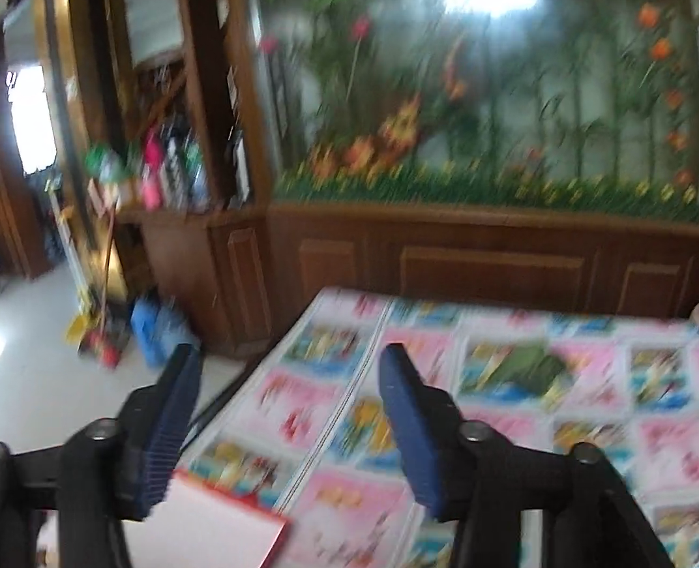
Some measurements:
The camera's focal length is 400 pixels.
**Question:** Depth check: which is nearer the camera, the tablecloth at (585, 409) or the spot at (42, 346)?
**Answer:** The tablecloth at (585, 409), by the look of it.

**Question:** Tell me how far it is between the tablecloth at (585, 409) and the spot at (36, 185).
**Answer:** Estimated: 4.20 metres.

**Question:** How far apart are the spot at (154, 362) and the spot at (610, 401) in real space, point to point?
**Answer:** Best guess: 1.85 metres.

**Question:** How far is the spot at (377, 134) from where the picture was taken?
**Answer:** It's roughly 1.33 metres from the lens.

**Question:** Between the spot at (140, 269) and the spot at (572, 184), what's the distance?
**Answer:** Estimated: 2.17 metres.

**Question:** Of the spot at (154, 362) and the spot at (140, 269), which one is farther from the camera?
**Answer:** I'd go with the spot at (140, 269).

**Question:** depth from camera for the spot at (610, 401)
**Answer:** That's 0.49 metres.

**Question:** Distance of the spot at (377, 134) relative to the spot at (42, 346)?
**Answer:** About 2.28 metres apart.

